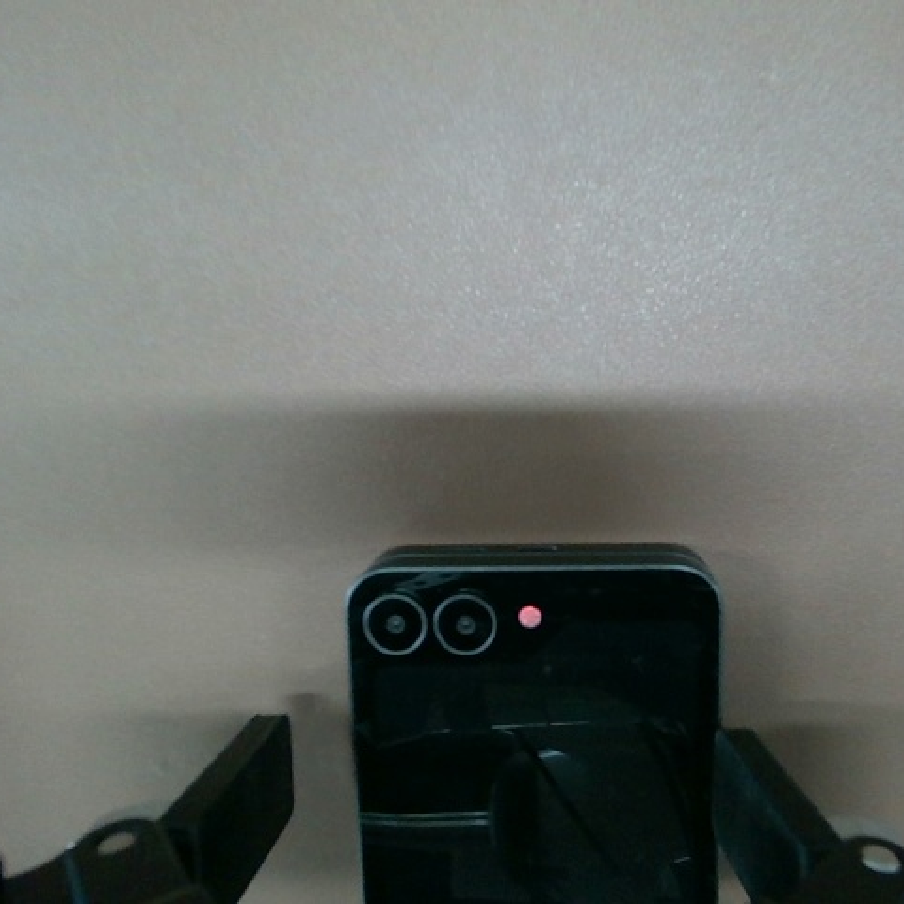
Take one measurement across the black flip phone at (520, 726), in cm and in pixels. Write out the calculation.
True size ≈ 6.7 cm
Opposite edges: (353, 726), (716, 726)
Size in the image = 716 − 353 = 363 px
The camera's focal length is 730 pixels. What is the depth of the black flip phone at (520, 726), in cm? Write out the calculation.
Depth = focal length × true size ÷ size in the image = 730 × 6.7 ÷ 363 = 13.5 cm
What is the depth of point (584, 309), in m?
0.141
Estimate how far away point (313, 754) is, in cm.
15.7
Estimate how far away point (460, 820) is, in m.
0.135
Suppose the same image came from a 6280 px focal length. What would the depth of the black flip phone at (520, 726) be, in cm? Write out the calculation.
Depth = focal length × true size ÷ size in the image = 6280 × 6.7 ÷ 363 = 115.9 cm
